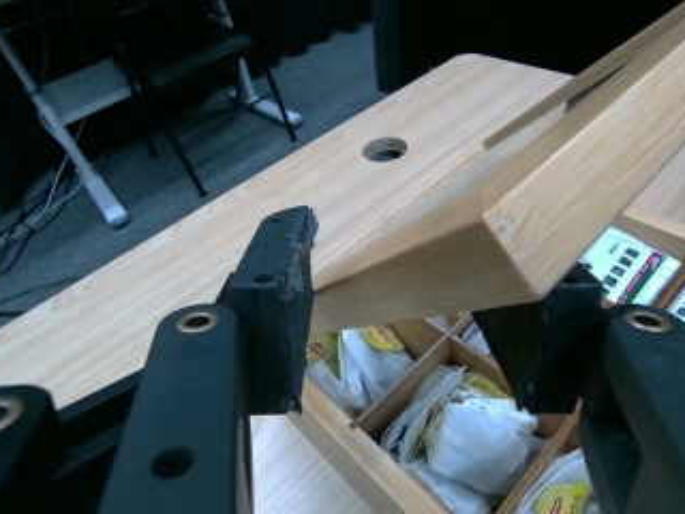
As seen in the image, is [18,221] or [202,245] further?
[18,221]

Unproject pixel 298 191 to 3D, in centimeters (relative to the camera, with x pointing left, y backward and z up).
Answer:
(4.5, -48.3, 6.7)

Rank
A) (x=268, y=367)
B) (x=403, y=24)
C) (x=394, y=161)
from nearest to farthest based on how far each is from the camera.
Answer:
1. (x=268, y=367)
2. (x=394, y=161)
3. (x=403, y=24)

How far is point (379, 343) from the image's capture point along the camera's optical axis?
0.866 feet

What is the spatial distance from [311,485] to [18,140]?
6.855 ft

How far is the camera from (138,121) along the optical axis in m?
2.080

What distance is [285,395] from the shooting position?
0.285 feet

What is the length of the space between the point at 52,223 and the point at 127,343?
64.45 inches

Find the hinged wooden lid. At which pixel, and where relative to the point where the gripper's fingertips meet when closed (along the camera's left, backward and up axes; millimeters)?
(594, 183), offset (-23, 43, 13)

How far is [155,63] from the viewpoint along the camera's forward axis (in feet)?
4.977

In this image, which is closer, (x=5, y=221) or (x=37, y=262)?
(x=37, y=262)

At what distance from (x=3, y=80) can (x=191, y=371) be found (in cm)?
215.7

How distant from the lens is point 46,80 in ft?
5.689

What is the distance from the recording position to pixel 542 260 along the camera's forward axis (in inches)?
2.55

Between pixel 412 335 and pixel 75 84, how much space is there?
1.858 meters

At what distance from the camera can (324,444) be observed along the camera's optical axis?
25.1cm

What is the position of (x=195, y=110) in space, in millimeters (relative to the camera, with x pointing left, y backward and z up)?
(692, -2226, 694)

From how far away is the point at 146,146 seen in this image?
2045mm
